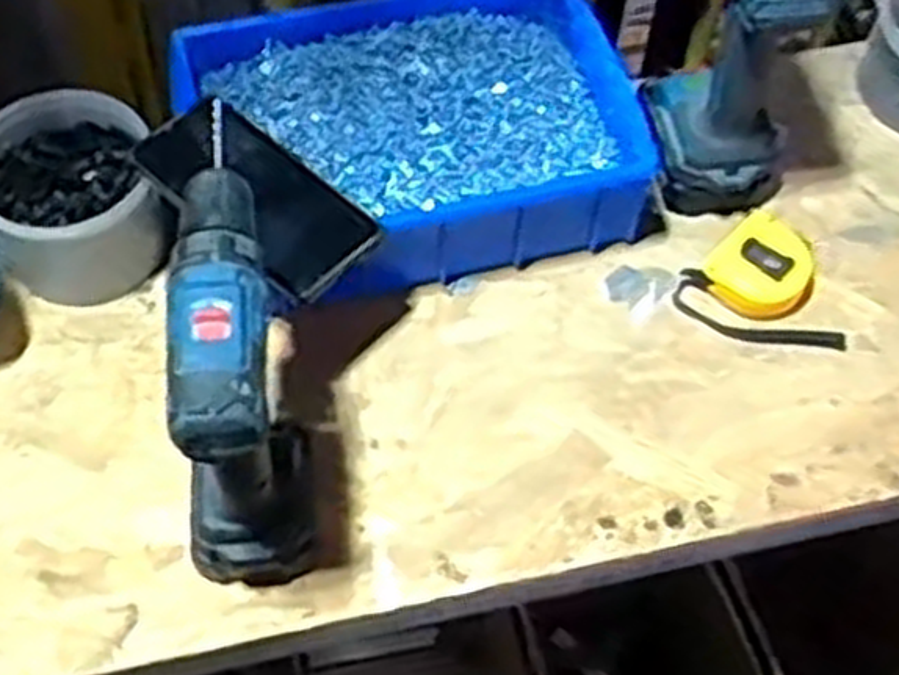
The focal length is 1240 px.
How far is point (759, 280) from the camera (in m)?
0.824
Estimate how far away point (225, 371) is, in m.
0.649
